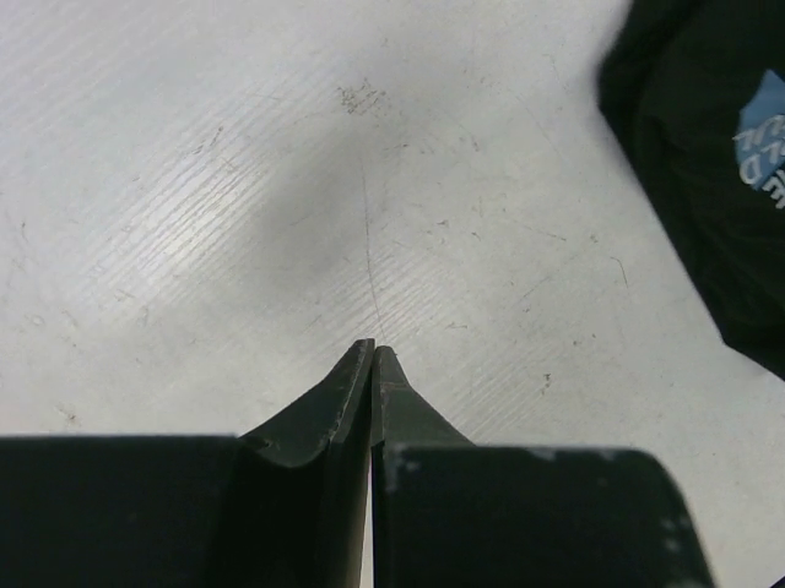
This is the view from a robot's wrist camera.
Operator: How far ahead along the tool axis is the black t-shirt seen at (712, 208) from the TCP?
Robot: The black t-shirt seen at (712, 208) is 100 millimetres ahead.
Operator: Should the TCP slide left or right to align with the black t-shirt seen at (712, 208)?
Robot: Going by the photo, right.
